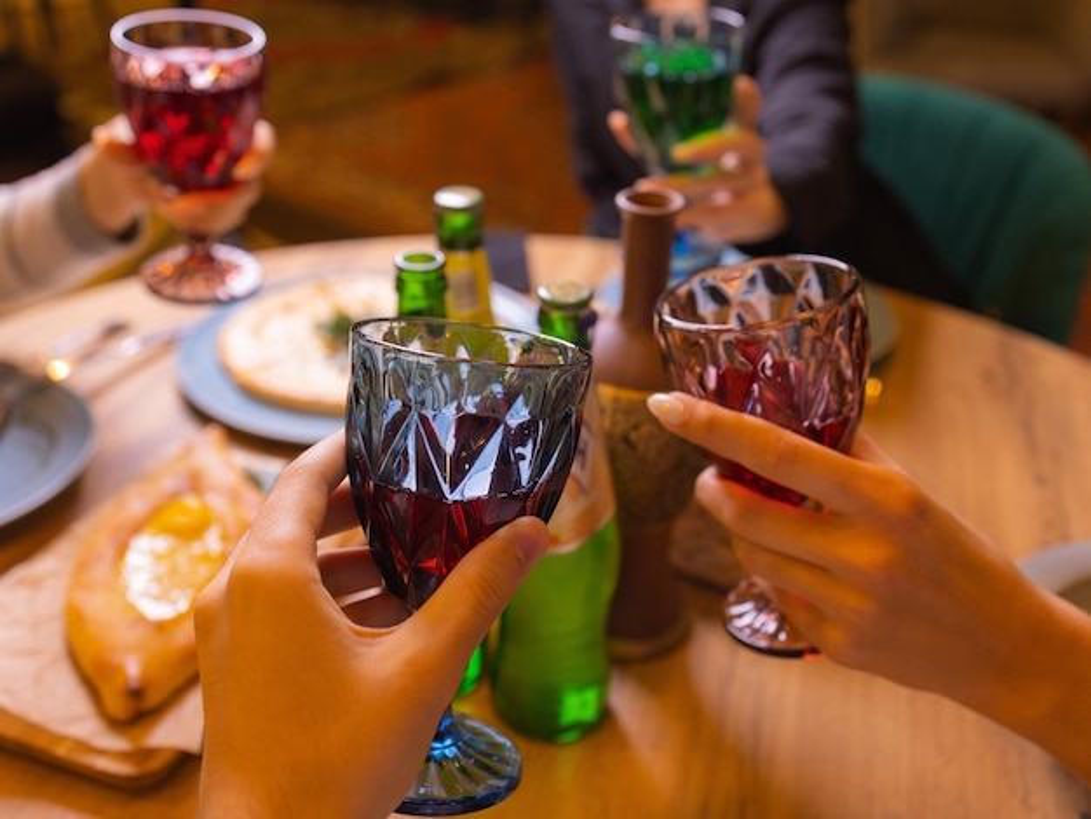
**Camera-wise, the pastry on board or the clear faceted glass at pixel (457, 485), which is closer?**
The clear faceted glass.

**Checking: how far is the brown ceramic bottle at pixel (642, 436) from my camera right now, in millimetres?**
840 mm.

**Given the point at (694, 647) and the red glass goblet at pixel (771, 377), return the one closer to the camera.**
The red glass goblet at pixel (771, 377).

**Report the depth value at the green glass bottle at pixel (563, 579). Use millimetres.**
798 mm.

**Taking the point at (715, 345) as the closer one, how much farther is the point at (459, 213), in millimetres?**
168 mm.

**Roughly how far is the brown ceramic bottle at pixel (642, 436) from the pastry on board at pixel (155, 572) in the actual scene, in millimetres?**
246 mm.

